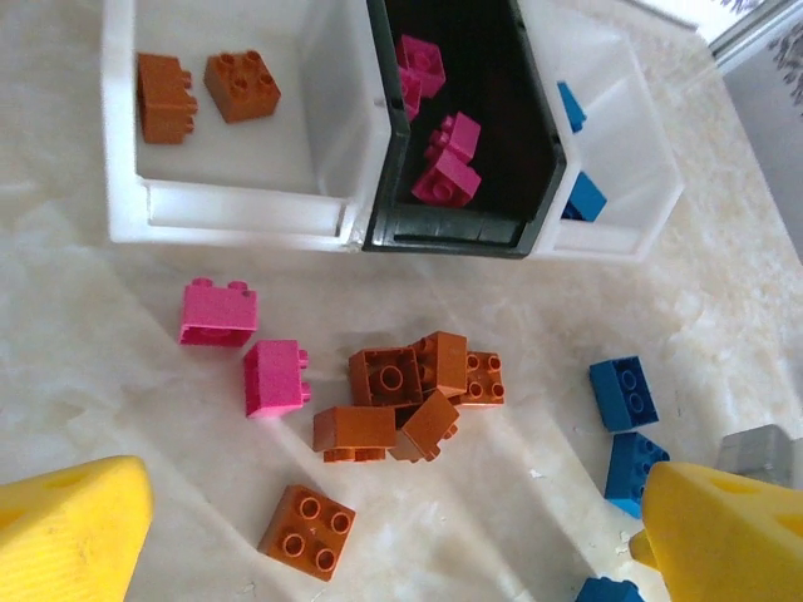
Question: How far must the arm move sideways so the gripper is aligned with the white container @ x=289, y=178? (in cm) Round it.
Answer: 6 cm left

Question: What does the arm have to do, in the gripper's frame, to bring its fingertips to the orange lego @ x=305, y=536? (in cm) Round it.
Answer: 4 cm left, 11 cm down and 8 cm forward

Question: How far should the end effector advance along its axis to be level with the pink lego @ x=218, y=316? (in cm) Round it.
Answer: Approximately 12 cm

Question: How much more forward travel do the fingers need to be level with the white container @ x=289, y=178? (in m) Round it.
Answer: Approximately 0.23 m

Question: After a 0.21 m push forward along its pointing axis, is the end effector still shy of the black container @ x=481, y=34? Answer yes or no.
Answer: Yes

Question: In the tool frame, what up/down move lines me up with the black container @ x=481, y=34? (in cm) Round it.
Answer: 9 cm up

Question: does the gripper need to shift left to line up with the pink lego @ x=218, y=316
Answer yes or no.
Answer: Yes

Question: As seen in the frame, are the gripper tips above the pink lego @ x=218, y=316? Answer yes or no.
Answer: No

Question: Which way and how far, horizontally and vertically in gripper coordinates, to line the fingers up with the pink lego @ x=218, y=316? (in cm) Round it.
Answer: 8 cm left and 3 cm down

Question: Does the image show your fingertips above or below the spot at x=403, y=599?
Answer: Above

